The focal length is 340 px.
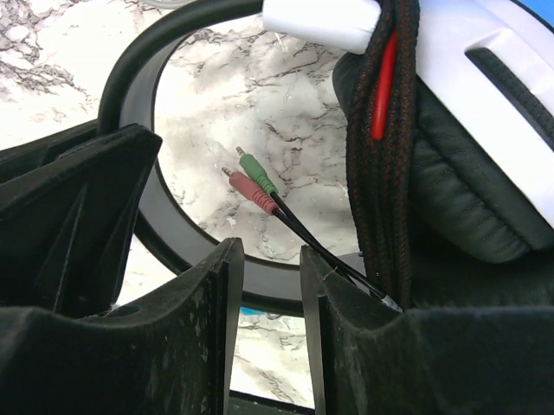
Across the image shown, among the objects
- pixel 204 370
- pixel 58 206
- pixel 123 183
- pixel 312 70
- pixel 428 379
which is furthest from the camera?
pixel 312 70

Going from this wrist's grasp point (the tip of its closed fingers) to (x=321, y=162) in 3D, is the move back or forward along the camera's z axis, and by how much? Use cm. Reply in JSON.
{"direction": "forward", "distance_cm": 7.1}

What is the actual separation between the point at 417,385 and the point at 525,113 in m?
0.090

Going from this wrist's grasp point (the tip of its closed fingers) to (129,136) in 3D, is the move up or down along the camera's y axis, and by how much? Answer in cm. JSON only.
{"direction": "up", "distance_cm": 4.9}

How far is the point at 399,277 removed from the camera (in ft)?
0.378

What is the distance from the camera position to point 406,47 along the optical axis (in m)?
0.091

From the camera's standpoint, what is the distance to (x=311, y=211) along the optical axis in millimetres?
234

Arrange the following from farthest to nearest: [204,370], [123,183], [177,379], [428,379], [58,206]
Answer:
[123,183], [58,206], [204,370], [177,379], [428,379]

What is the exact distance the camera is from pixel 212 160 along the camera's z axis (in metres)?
0.248

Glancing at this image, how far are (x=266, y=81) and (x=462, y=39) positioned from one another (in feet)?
0.457

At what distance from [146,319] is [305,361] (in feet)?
0.797

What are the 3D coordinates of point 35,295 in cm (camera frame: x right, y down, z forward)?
(-8.3, 2.9, 11.4)

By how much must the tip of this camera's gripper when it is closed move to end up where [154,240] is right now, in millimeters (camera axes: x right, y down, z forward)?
(-54, -5, 14)

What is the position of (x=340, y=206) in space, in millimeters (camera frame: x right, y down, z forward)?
(40, -3, 225)

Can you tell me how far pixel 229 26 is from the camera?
0.211m

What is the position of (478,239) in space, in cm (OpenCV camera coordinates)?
(6.3, 0.9, 10.6)

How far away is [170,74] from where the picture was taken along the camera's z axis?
0.236m

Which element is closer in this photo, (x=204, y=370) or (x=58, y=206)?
(x=204, y=370)

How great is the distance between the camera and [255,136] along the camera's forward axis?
23.0 cm

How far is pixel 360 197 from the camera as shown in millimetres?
117

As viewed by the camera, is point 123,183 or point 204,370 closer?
point 204,370

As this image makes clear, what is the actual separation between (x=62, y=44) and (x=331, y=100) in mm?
216

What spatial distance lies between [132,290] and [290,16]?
0.302m

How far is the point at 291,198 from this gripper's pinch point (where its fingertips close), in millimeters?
92

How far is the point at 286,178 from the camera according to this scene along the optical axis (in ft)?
0.762

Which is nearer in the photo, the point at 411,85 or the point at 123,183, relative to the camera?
the point at 411,85

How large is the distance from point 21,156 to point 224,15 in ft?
0.282
